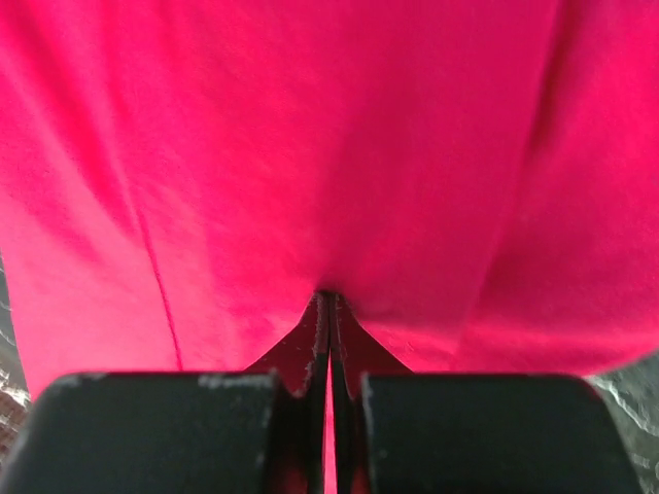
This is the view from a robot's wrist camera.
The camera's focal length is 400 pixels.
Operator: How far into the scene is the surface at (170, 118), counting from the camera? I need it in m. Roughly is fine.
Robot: around 0.12 meters
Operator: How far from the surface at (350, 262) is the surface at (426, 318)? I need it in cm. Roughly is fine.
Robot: around 3 centimeters
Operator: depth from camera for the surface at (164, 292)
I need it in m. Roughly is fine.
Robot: around 0.16 meters
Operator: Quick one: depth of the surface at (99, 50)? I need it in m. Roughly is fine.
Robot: around 0.11 meters
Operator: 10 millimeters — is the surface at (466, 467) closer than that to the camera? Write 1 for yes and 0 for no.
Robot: 0
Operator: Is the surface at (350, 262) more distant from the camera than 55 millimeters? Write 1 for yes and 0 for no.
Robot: 1
